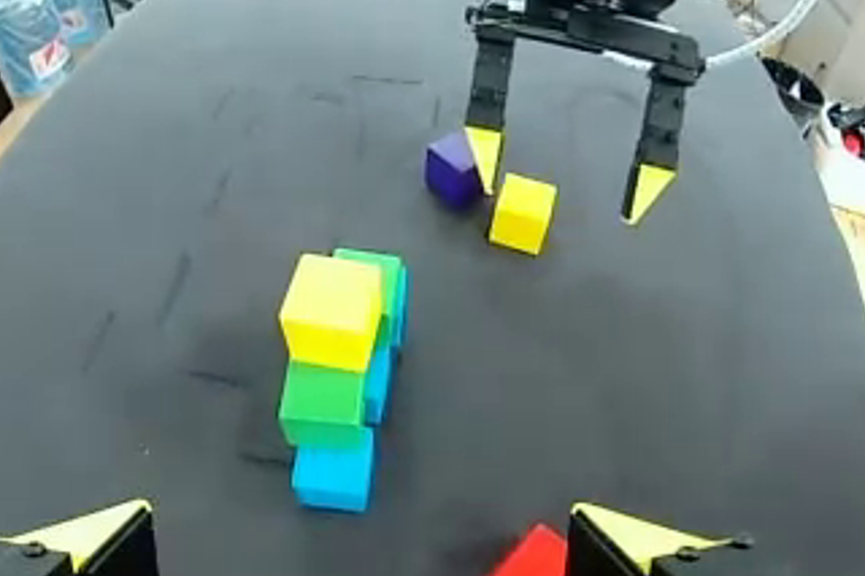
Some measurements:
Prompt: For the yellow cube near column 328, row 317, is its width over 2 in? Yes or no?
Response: no

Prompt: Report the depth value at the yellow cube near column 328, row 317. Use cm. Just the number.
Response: 19.5

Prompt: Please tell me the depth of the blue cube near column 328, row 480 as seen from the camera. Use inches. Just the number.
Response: 8.7

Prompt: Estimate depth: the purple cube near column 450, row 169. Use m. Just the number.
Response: 0.326

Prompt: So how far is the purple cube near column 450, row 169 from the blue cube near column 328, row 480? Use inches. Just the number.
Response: 7.7

